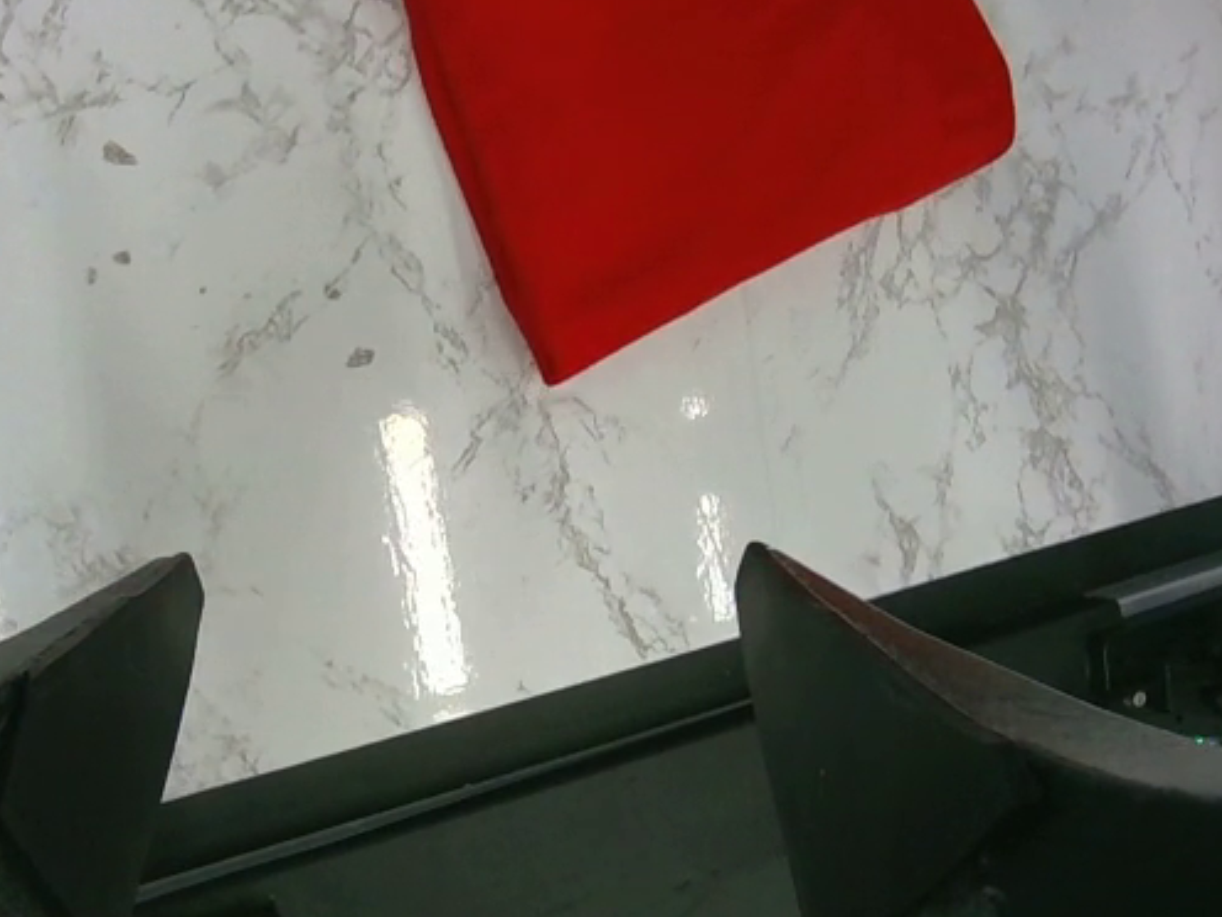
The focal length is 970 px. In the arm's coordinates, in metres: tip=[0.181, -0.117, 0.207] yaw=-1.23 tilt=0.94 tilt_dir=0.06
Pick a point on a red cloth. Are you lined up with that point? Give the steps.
Red cloth: pixel (688, 72)
Going straight down, the gripper lands at: (271, 518)
Gap right in the image ≈ 0.163 m
Gap up in the image ≈ 0.175 m
Image right, in the arm's axes = (cos(yaw), sin(yaw)) = (cos(-1.23), sin(-1.23)) = (0.334, -0.942)
Image up, in the arm's axes = (-sin(yaw), cos(yaw)) = (0.942, 0.334)
Move = gap right * image right + gap up * image up = 0.163 * (0.334, -0.942) + 0.175 * (0.942, 0.334) = (0.219, -0.095) m
New position = tip + move = (0.181, -0.117) + (0.219, -0.095) = (0.400, -0.212) m
Distance to move = sqrt(0.219^2 + (-0.095)^2) = 0.239 m
Lined up (within 0.02 m)? 0.239 >= 0.02, so no
